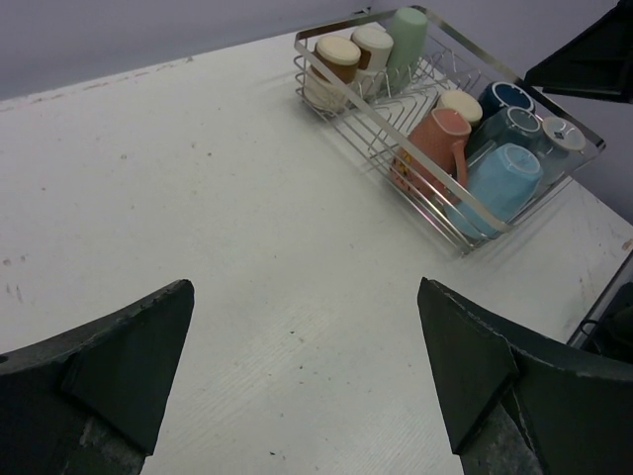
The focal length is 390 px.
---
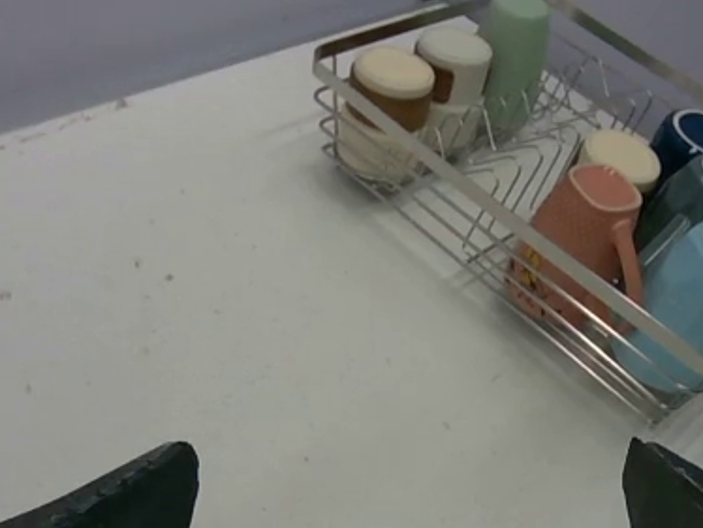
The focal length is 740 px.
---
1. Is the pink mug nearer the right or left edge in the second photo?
right
